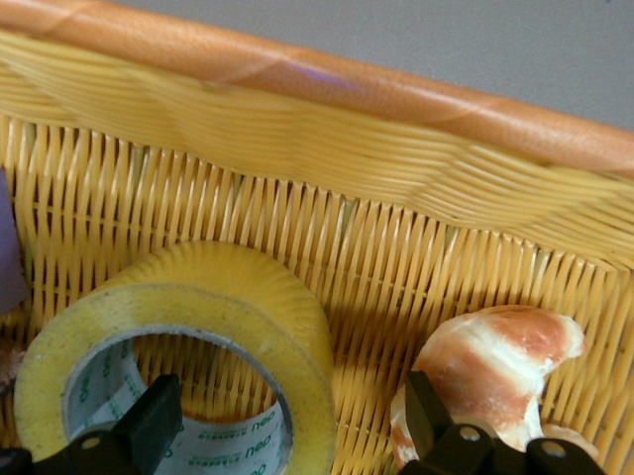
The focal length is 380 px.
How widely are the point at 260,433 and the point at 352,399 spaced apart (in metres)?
0.045

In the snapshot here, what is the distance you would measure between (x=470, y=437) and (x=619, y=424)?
112 mm

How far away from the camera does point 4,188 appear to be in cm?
15.1

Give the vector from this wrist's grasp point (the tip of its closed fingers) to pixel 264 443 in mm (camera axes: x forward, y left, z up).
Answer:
(0, 13, -29)

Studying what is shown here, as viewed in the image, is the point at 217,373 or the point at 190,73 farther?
the point at 217,373

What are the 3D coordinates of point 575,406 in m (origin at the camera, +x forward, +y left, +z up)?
(0.172, -0.116, -0.076)

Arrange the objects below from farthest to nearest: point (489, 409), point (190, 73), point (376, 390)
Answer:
point (376, 390)
point (489, 409)
point (190, 73)

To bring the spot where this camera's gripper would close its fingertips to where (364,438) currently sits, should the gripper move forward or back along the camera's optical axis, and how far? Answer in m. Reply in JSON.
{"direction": "forward", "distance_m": 0.021}

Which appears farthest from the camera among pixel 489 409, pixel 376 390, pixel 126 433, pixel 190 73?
pixel 376 390

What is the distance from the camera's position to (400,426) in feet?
0.490

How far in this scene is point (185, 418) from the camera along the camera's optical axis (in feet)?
0.604

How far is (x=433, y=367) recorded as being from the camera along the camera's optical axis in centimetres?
14.4

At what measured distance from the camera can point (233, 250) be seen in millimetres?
150

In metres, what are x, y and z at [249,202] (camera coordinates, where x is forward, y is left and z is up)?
(0.157, 0.029, 0.015)

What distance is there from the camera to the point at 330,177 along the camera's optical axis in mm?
136

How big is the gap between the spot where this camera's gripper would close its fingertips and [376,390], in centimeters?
4.2

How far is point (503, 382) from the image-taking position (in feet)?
0.440

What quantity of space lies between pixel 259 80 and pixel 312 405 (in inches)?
3.89

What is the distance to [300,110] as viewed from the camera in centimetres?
9.2

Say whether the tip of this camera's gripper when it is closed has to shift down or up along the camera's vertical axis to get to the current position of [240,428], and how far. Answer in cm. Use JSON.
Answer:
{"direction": "down", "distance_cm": 3.0}

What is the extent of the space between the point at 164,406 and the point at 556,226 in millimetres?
151

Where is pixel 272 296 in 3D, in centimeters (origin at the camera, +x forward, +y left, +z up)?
(13.1, 1.6, -2.0)

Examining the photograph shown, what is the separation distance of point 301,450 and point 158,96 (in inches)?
4.71

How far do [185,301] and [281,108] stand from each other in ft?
0.208

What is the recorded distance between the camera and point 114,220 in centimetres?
15.7

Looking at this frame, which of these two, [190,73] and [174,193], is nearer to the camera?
[190,73]

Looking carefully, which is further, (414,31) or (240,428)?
(240,428)
